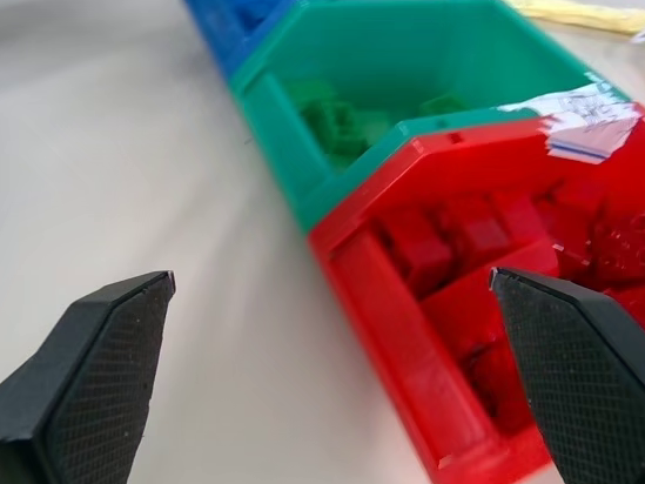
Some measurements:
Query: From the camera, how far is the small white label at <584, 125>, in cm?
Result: 21.4
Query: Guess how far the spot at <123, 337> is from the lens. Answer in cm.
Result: 7.4
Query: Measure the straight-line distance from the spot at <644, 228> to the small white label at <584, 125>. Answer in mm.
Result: 58
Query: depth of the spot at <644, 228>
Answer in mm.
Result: 221
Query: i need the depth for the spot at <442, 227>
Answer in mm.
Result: 203
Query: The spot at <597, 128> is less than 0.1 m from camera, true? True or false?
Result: False.
